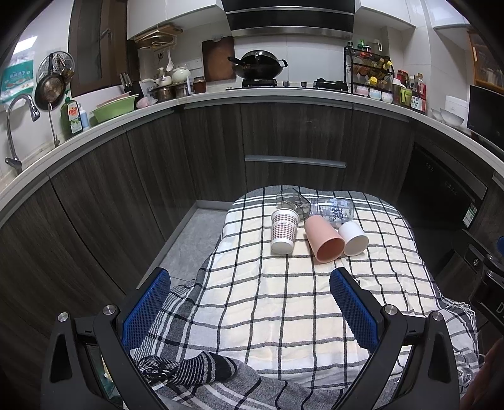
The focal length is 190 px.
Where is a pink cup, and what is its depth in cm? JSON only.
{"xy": [321, 229], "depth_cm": 40.9}
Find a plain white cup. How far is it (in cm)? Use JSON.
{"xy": [350, 231], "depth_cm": 40.2}
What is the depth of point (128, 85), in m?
0.950
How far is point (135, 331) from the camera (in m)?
0.062
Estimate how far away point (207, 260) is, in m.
0.439
